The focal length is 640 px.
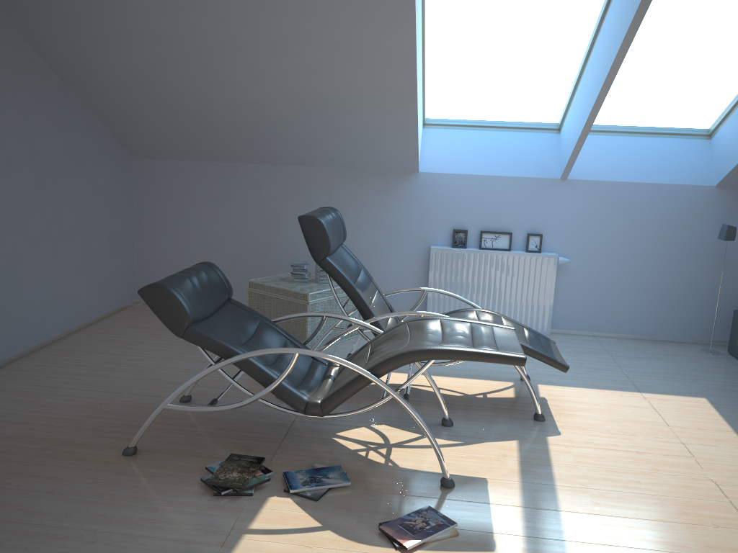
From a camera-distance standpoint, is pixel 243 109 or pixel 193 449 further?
pixel 243 109

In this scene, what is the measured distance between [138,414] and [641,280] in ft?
15.2

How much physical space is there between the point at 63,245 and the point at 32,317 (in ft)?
2.26

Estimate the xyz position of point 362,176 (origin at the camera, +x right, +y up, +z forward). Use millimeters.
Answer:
(-60, 978, 6220)

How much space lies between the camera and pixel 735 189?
584 centimetres

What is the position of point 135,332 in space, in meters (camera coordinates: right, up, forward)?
(-2.08, -0.50, 5.70)

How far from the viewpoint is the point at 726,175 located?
5.65 m

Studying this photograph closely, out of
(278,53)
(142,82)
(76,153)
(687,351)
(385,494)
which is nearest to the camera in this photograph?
(385,494)

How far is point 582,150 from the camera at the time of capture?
20.0 ft

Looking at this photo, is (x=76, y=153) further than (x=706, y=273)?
No

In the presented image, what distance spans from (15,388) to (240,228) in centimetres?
271

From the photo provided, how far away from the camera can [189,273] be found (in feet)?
11.9

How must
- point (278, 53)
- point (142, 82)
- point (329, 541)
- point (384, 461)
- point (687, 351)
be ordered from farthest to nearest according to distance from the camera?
point (687, 351) → point (142, 82) → point (278, 53) → point (384, 461) → point (329, 541)

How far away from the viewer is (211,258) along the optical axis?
6.56 meters

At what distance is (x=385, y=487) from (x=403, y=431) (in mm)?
689

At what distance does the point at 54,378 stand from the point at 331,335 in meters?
2.18

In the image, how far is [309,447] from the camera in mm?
3640

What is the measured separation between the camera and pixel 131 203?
6.49 metres

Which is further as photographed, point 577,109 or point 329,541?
point 577,109

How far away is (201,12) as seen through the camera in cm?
422

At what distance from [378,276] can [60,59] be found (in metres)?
3.32

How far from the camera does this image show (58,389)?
14.2 ft

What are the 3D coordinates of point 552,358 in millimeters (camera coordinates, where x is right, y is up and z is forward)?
(1197, -534, 4170)
